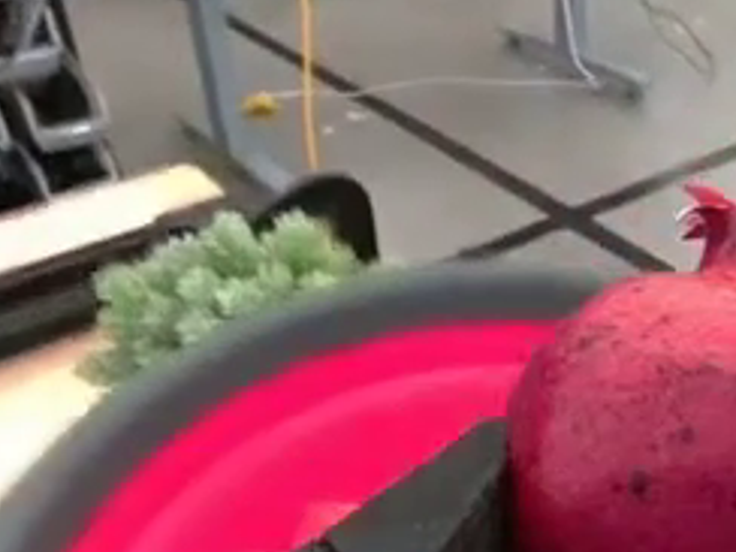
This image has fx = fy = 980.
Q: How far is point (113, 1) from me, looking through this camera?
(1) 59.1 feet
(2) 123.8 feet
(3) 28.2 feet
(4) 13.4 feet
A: 4
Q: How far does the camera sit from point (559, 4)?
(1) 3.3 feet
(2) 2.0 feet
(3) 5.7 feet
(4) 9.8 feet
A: 4
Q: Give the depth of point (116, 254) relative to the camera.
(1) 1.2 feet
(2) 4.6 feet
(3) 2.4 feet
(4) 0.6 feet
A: 3
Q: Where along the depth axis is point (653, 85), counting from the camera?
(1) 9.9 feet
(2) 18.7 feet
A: 1
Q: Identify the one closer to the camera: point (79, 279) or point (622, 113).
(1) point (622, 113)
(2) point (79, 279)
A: 2
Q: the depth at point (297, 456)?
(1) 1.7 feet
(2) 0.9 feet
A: 2
